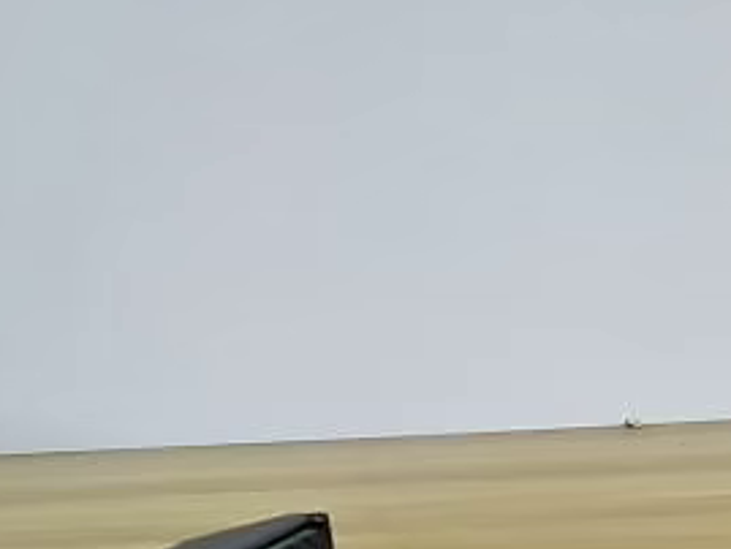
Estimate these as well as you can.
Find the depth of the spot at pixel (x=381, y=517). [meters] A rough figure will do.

roughly 0.56 m

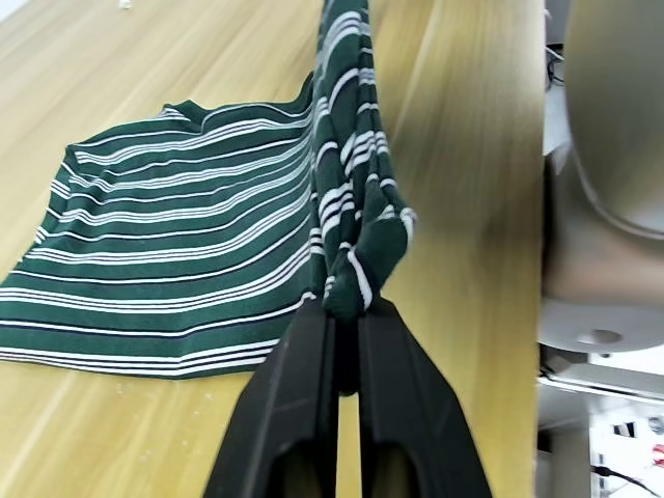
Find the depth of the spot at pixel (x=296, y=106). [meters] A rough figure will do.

roughly 0.27 m

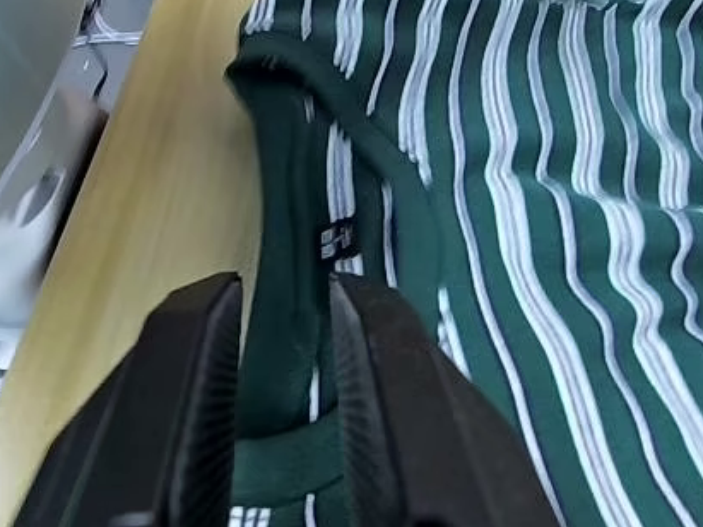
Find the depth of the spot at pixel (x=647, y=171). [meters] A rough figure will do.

roughly 0.23 m

